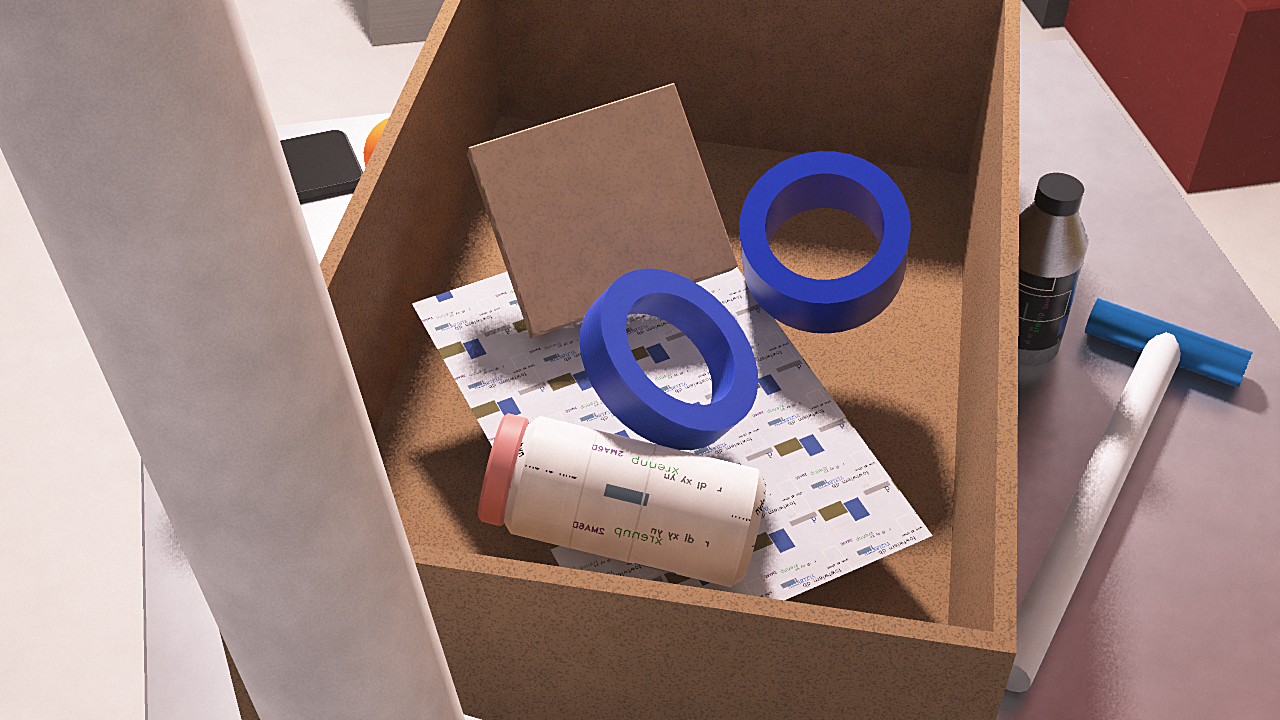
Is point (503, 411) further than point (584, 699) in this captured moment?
Yes

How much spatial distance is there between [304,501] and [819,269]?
74.2 centimetres

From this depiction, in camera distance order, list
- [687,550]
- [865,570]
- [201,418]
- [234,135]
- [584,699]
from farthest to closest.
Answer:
[865,570] → [687,550] → [584,699] → [201,418] → [234,135]

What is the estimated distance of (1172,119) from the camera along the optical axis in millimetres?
2815

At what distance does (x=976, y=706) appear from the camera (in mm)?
805

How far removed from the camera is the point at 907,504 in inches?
39.42

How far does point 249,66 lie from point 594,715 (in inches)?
19.41

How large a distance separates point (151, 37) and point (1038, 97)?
1.08m

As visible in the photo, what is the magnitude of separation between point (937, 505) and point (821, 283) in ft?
0.53

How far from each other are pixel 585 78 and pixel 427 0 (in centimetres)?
179.6

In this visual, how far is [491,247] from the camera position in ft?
4.03

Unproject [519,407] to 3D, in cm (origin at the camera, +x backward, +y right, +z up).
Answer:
(-103.0, -7.5, -3.0)

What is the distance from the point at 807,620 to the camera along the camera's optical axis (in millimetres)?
783

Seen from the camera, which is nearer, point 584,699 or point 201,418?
point 201,418

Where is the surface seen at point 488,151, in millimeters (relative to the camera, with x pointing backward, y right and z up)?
(-1047, -96, 132)

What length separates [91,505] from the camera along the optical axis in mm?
2248

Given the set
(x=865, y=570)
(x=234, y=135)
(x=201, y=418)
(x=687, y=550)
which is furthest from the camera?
(x=865, y=570)

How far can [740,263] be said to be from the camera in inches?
48.18

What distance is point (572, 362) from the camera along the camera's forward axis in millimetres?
1055

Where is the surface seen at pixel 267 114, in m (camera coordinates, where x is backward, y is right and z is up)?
(-0.474, -0.106, 0.070)

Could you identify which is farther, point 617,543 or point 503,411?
point 503,411

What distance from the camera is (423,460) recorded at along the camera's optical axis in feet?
3.53

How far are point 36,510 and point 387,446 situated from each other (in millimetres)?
1335
